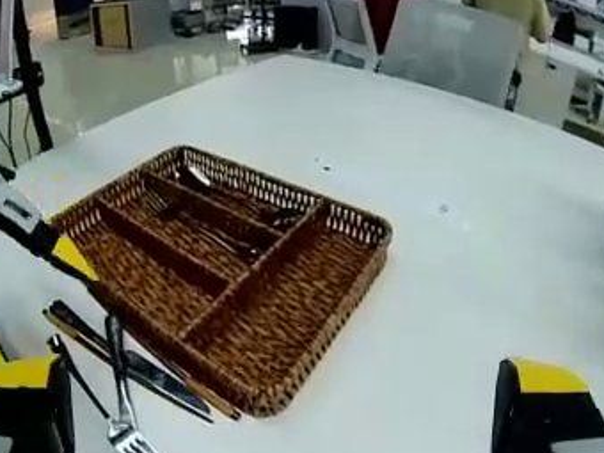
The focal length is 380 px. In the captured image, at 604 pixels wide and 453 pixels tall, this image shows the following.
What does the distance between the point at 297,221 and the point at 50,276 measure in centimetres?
32.9

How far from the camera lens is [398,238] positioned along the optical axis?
0.49 m

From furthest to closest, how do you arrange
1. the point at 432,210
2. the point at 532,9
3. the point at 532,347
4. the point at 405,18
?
the point at 532,9 → the point at 405,18 → the point at 432,210 → the point at 532,347

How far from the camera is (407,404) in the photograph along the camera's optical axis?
31.2 cm

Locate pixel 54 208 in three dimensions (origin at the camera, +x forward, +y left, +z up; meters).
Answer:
(0.503, 0.393, 0.021)

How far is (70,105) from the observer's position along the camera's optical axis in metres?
3.06

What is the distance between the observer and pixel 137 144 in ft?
2.20

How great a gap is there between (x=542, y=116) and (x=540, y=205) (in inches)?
93.23

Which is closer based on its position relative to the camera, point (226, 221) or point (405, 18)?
point (226, 221)

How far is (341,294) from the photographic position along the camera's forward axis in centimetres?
40.5

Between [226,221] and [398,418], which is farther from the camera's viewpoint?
[226,221]

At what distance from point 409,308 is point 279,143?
41.1 centimetres

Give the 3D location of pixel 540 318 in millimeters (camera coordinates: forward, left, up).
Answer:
(382, -292, -118)

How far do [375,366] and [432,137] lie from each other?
0.55 m

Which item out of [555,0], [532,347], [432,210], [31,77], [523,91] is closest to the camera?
[532,347]

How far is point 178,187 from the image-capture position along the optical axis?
47.7cm

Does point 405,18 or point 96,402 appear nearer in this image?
point 96,402

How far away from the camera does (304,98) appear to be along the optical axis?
0.88 meters

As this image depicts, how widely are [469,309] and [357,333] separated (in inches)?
5.45

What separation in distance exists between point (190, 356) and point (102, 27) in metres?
6.02

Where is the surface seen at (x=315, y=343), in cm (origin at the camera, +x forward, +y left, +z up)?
(31.2, -1.2, -10.1)

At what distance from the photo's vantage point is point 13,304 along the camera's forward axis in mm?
353

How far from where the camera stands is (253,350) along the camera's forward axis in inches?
13.64
